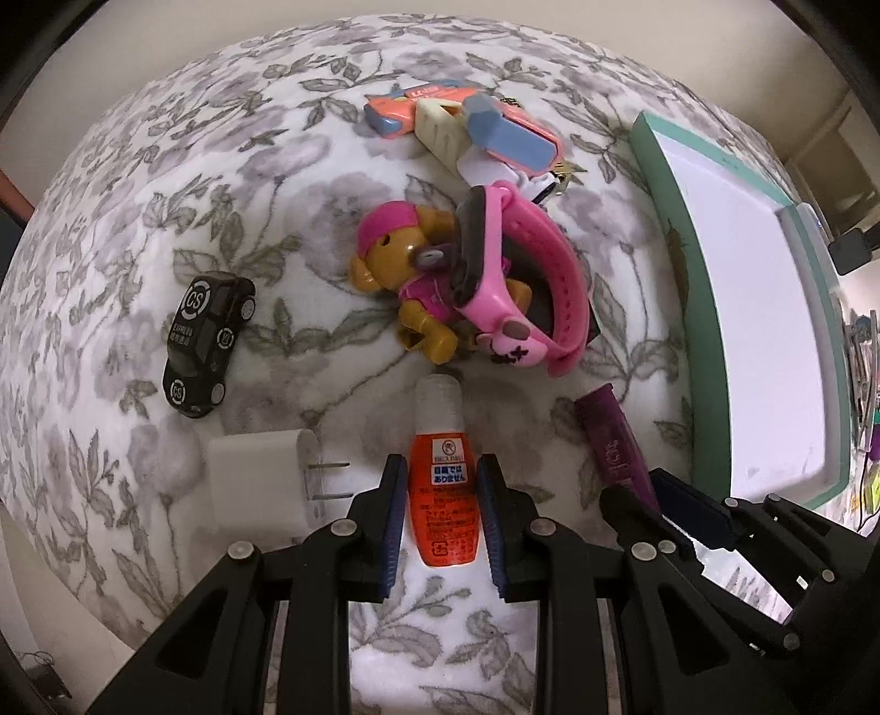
Input: Which of the white cap located at 438,393 or the pink watch sits with a smaller gap to the image's upper border?
Output: the pink watch
Input: Suppose the robot spins its wrist half a turn around the camera's viewing axis. Would the white cap located at 438,393 then appear right or left of the purple translucent lighter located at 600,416?
Output: right
Input: If you covered the right half of this photo with your hand, would most of the purple translucent lighter still be visible?
Output: no
Input: If a robot planned a grasp for the white cap located at 438,393 assuming it was the size of the pink watch, would it overestimate or underestimate the object's width?
Output: overestimate
Input: After setting the jaws for the white cap located at 438,393 and then reaching for the pink watch, is the jaw gap too wide or too narrow?
Output: too narrow
Input: Does `assert z(the pink watch) >= z(the purple translucent lighter)` pass, with z the distance along the camera's optical axis?
Output: no
